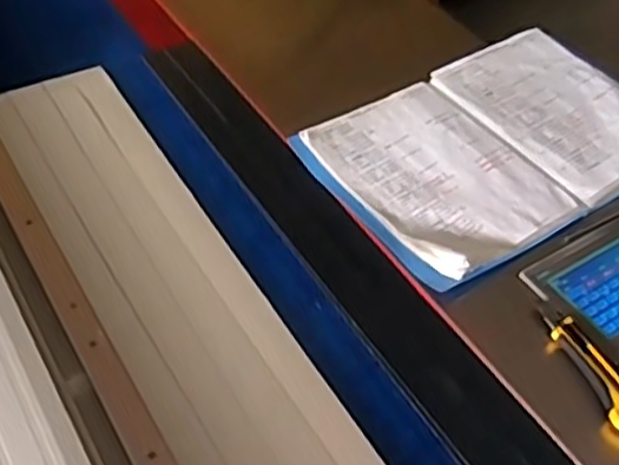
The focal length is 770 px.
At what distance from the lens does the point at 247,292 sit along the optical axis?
0.824 metres

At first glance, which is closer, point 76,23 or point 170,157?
point 170,157

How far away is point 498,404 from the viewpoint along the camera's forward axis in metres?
0.730

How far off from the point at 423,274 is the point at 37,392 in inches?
15.61

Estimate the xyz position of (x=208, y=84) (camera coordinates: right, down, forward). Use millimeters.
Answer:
(-140, -206, 1084)

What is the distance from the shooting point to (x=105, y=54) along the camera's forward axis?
3.757 ft

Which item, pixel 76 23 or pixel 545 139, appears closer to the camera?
pixel 545 139

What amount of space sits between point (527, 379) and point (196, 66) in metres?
0.650

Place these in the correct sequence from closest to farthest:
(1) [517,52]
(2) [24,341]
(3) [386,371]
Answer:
(2) [24,341] → (3) [386,371] → (1) [517,52]

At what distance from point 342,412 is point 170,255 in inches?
10.70

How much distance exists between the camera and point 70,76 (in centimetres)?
108.9

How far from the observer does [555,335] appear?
769 mm

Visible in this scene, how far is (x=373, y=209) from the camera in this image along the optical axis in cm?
90.4

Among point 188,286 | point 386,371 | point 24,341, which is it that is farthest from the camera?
point 188,286

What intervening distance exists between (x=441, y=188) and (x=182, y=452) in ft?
1.392

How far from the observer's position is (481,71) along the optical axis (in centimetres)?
106.5

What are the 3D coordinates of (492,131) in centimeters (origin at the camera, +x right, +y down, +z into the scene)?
(23.8, -13.1, 98.2)

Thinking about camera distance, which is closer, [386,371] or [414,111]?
[386,371]

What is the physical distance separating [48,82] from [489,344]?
2.282ft

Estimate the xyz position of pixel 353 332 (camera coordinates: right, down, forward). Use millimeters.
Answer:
(45, 102, 791)

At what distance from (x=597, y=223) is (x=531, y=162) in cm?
11.6

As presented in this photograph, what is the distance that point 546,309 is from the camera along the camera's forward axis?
2.593 ft

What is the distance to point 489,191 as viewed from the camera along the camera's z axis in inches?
35.95
